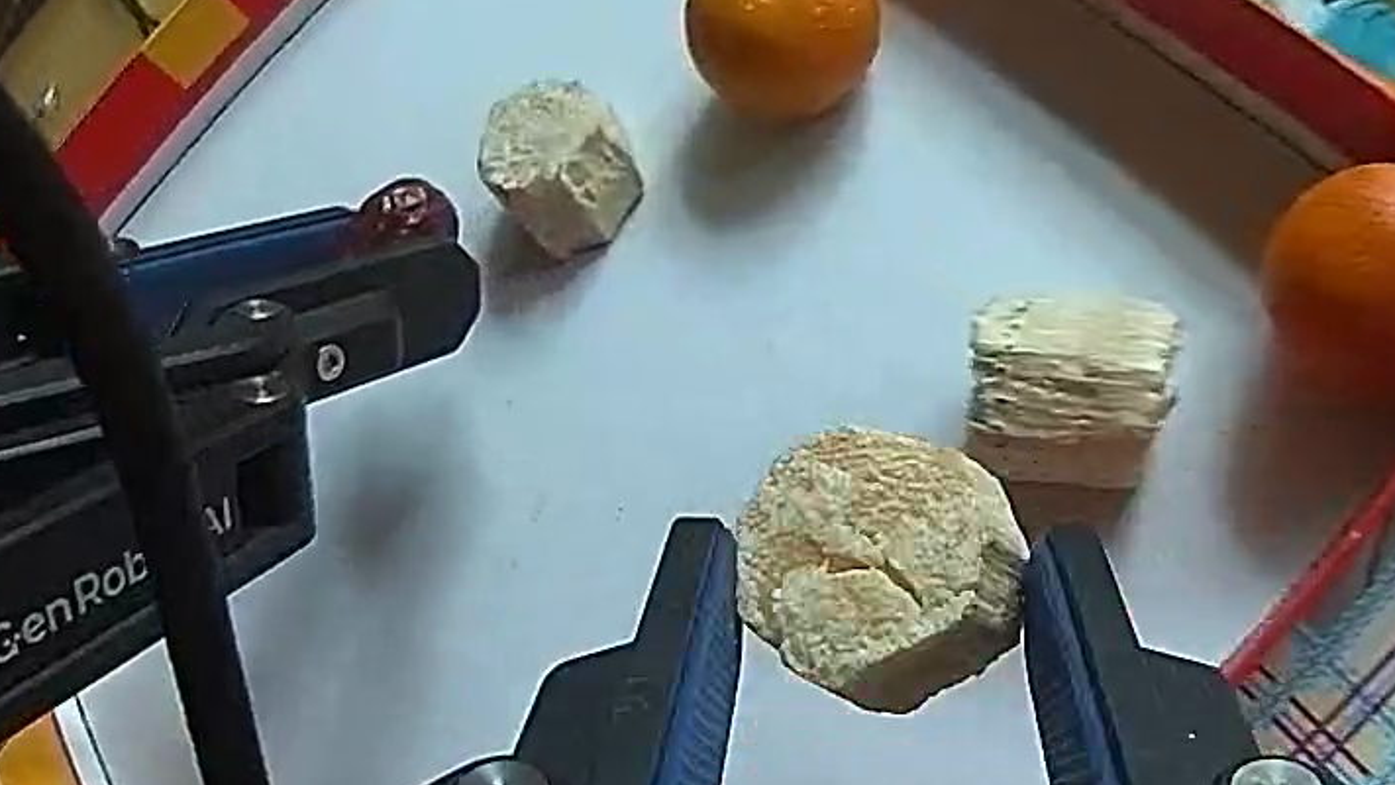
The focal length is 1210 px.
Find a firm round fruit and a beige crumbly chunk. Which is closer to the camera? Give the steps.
Firm round fruit: pixel (779, 8), depth ≈ 19.6 cm
Beige crumbly chunk: pixel (878, 575), depth ≈ 11.8 cm
Comparison: 11.8 < 19.6
Closer: beige crumbly chunk
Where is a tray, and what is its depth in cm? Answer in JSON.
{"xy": [1074, 106], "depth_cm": 20.4}
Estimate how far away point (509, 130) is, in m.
0.213
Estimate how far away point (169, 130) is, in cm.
27.2
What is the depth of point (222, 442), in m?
0.111
